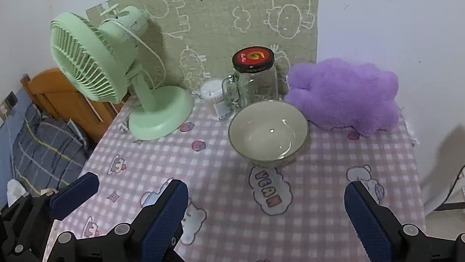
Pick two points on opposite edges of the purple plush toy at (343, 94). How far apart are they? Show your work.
True span ~ 12.1 cm
Opposite edges: (338, 127), (348, 63)
Span in pixels = sqrt((348 - 338)**2 + (127 - 63)**2) = 65 px
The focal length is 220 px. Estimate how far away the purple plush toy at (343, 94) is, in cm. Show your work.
Depth = focal length * true span / span in pixels = 220 * 12.1 / 65 = 41.0 cm
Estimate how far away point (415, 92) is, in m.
0.437
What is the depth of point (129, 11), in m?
0.344
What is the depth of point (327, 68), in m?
0.399
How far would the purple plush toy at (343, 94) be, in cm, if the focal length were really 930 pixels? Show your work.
Depth = focal length * true span / span in pixels = 930 * 12.1 / 65 = 173.1 cm
